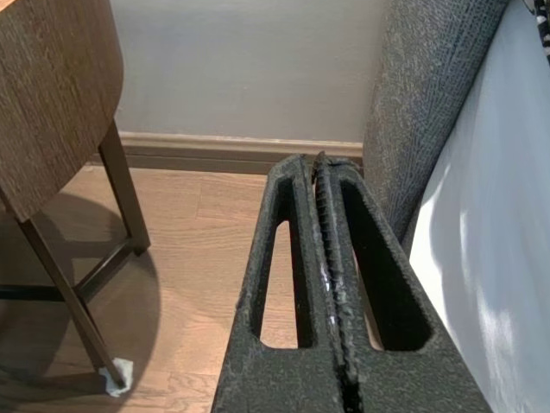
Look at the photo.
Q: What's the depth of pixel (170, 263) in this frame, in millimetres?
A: About 849 mm.
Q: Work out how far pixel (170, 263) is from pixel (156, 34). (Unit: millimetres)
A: About 336 mm.
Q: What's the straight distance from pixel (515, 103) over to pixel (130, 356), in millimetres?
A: About 615 mm.
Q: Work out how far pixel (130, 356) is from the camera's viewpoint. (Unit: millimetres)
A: About 757 mm.
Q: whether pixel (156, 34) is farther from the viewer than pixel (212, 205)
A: No.
